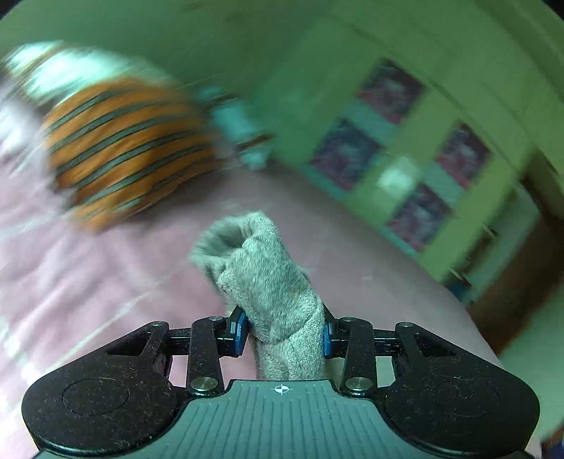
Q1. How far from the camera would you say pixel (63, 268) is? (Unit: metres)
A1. 0.179 meters

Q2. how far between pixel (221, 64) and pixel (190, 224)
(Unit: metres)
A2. 1.065 meters

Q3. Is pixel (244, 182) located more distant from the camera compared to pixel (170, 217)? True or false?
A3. true

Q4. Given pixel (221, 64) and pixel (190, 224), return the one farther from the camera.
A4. pixel (221, 64)

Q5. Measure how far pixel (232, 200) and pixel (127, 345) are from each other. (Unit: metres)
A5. 0.498 meters

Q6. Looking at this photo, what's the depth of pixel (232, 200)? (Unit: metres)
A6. 0.559 meters

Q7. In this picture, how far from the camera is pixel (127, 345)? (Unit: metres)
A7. 0.081 meters

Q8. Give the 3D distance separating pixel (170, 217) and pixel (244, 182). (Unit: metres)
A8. 0.385 meters

